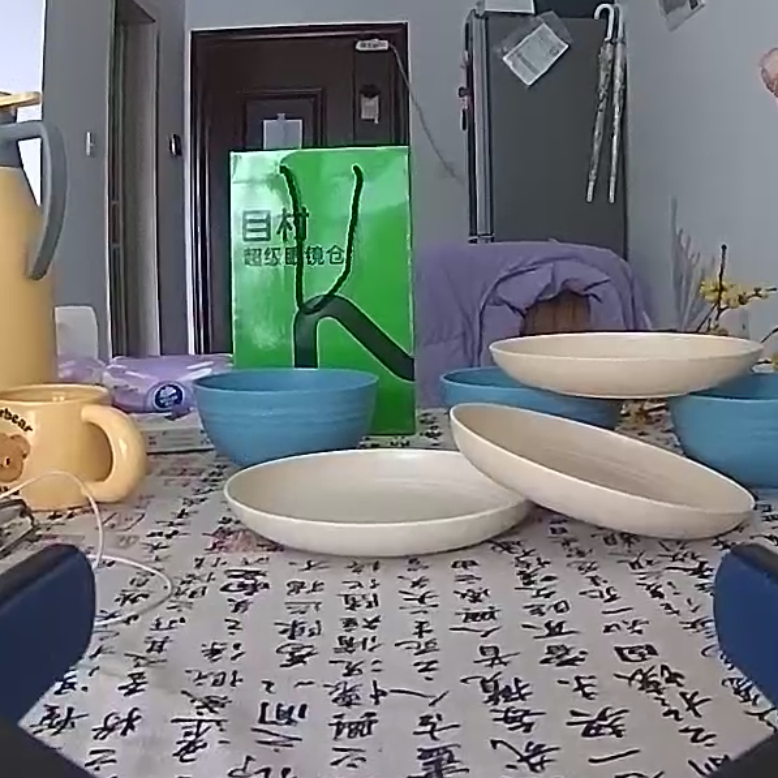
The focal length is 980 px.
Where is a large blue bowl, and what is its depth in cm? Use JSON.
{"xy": [761, 430], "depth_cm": 60.1}
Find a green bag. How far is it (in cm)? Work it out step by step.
Location: (321, 224)
Endpoints: (232, 294), (412, 289)
Apparent size = sqrt((412 - 232)^2 + (294 - 289)^2) = 180 px
Physical size: about 16.7 cm
Distance = focal length * physical size / apparent size = 980 * 16.7 / 180 = 90.9 cm
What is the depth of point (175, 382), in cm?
92.2
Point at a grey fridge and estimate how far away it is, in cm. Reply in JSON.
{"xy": [531, 136], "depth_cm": 345.4}
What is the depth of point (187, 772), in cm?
29.0
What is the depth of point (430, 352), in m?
1.55
